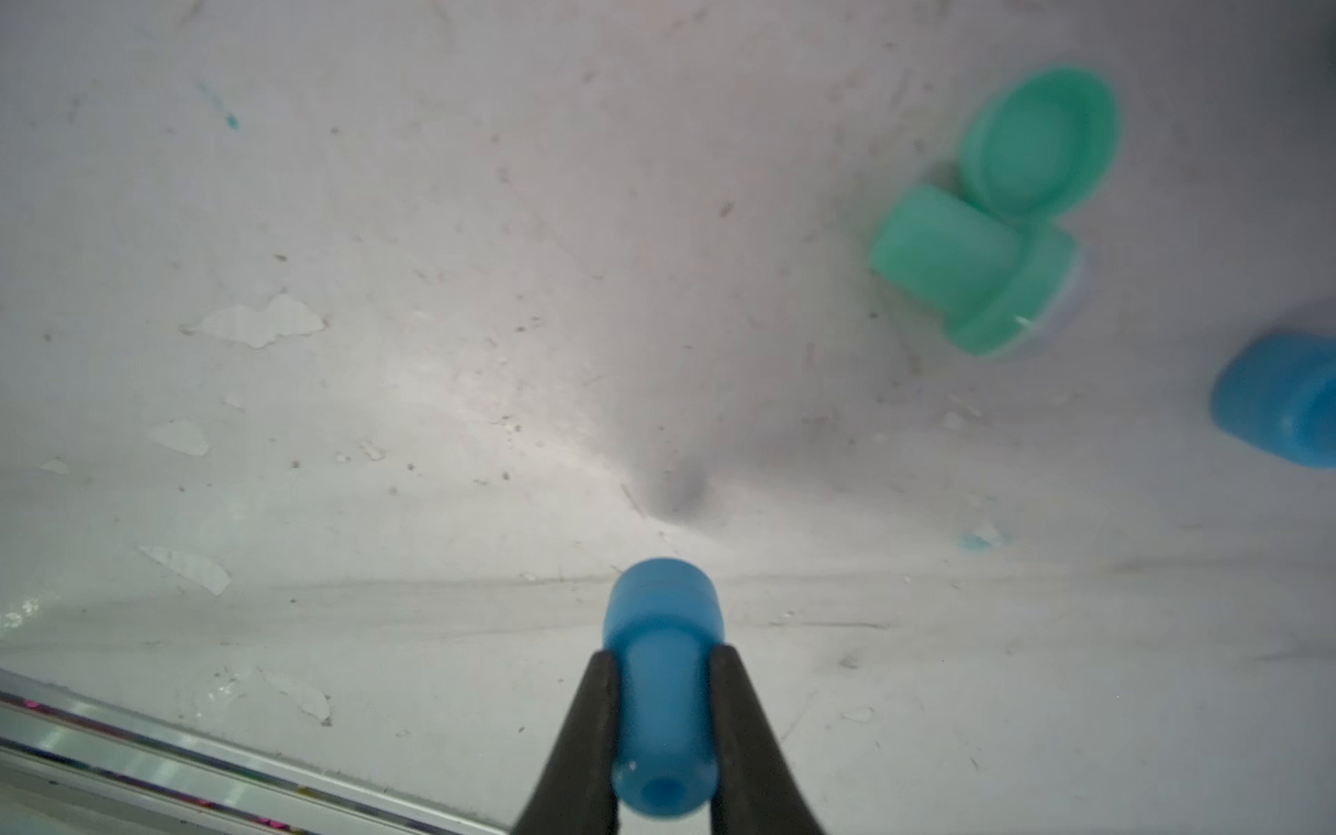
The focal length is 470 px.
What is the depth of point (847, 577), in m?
0.14
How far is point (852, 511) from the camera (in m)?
0.13
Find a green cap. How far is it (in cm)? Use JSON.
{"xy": [1041, 140], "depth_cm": 9.5}
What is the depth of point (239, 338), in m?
0.12
